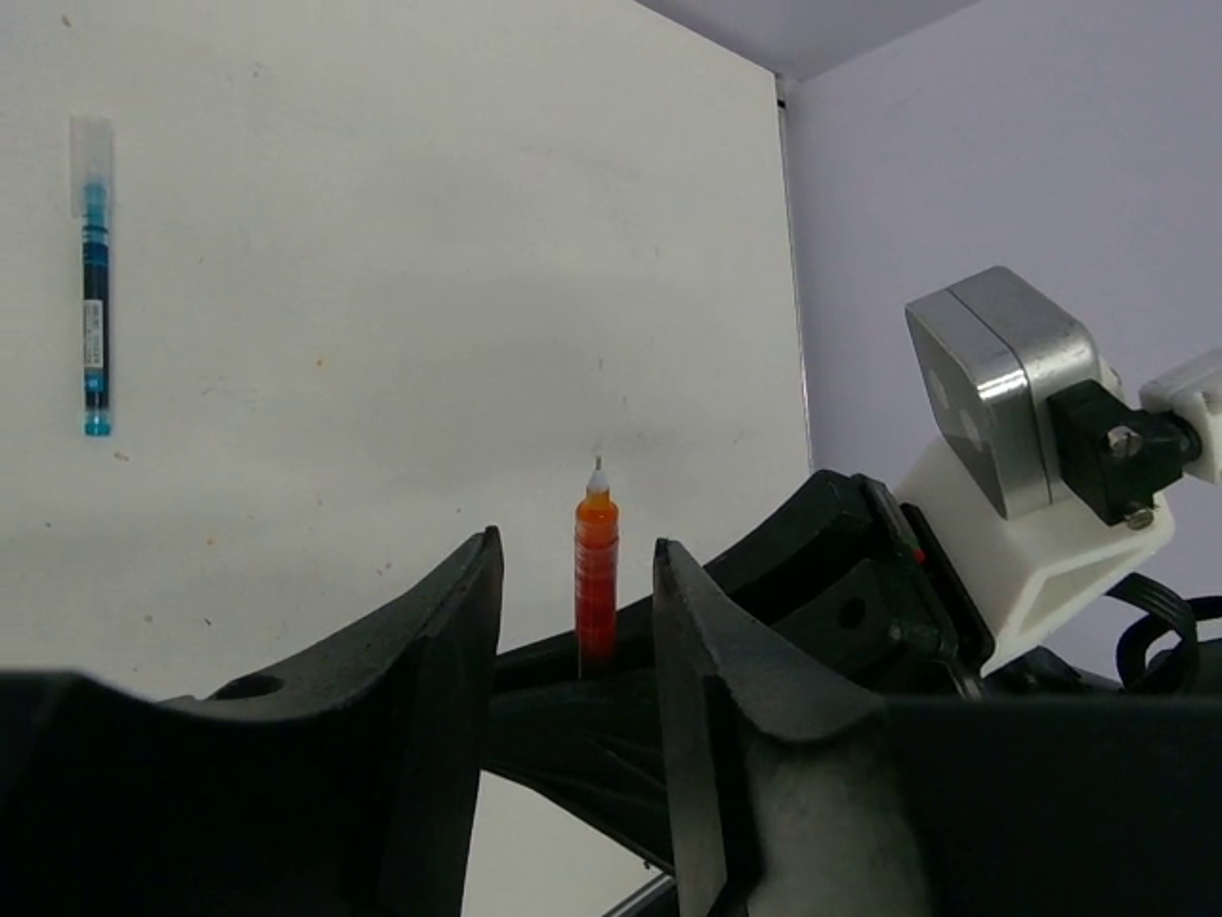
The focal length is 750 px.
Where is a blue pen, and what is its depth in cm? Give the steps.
Position in the image: (90, 132)
Endpoints: (91, 119), (91, 434)
Span in the image = 434 - 119 = 315 px
True span ≈ 14.3 cm
Distance from the camera = focal length · true span / span in the image = 750 · 14.3 / 315 = 34.0 cm
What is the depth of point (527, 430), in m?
0.51
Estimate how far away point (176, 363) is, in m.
0.36
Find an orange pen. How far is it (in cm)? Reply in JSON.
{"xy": [596, 535], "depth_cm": 16.0}
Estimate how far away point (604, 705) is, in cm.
17.7
